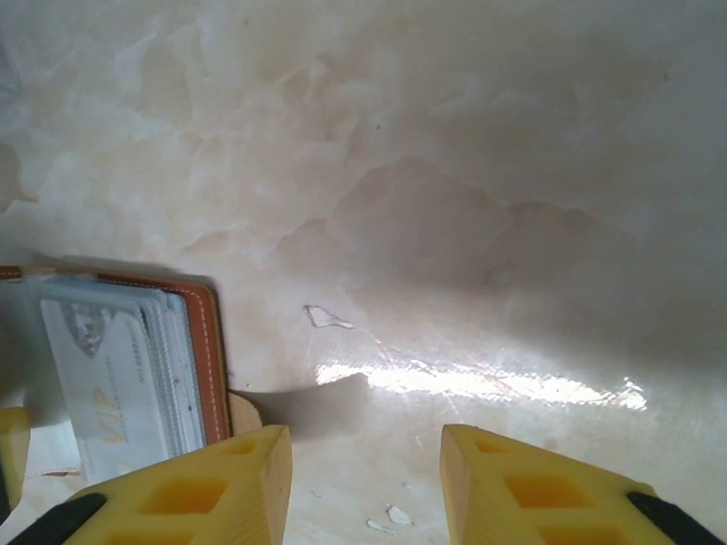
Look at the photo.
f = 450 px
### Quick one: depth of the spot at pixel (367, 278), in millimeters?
130 mm

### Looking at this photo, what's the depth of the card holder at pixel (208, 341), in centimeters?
15.6 cm

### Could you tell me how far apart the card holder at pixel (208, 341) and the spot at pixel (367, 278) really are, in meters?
0.065 m

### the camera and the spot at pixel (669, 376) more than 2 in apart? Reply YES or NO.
YES

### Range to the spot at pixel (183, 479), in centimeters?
7.0 cm

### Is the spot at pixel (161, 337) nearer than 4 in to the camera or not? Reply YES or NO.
NO

